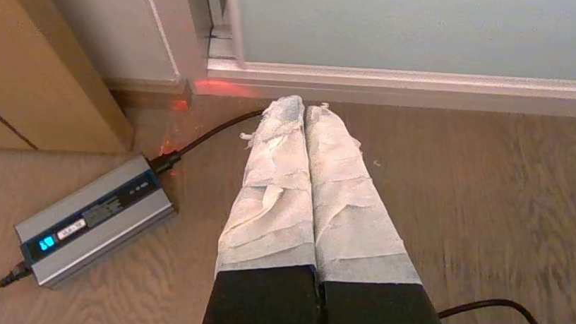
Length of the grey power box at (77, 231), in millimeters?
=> close to 212 mm
